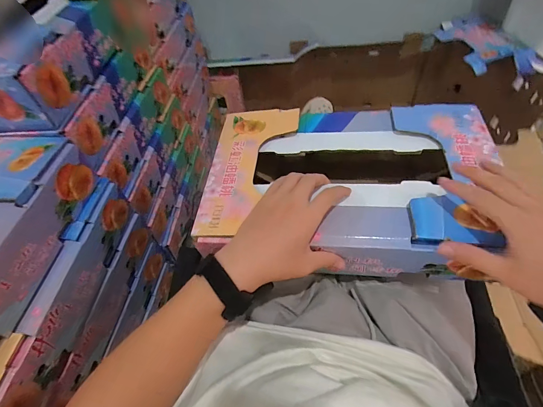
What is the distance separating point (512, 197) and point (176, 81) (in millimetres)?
987

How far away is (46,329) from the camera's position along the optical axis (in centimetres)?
42.4

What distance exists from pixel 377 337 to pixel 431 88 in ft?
5.162

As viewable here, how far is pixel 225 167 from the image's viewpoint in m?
0.482

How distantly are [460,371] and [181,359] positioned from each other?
13.87 inches

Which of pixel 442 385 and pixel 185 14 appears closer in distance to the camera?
pixel 442 385

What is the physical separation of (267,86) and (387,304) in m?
1.479

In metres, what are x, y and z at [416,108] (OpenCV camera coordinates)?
(0.238, -0.156, 0.514)

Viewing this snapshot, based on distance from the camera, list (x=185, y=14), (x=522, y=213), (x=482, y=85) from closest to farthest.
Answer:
(x=522, y=213) < (x=185, y=14) < (x=482, y=85)

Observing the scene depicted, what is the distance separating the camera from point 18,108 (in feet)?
1.625

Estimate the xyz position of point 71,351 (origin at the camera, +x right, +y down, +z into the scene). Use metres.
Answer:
(-0.297, 0.219, 0.466)

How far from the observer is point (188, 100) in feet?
3.716

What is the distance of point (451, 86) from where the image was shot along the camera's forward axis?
5.085 feet

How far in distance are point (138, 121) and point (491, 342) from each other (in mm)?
796

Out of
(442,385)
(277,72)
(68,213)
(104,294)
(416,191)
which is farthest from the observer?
(277,72)

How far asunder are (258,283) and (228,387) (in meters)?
0.117

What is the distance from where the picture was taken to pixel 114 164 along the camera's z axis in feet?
2.124

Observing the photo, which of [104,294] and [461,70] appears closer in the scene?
[104,294]

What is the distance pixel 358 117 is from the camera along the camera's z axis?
20.36 inches

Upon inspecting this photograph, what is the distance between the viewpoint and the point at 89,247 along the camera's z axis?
20.26 inches

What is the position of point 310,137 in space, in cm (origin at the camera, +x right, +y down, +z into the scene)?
(6.2, -10.7, 50.6)

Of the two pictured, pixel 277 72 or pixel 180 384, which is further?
pixel 277 72

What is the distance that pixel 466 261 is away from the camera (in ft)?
1.087
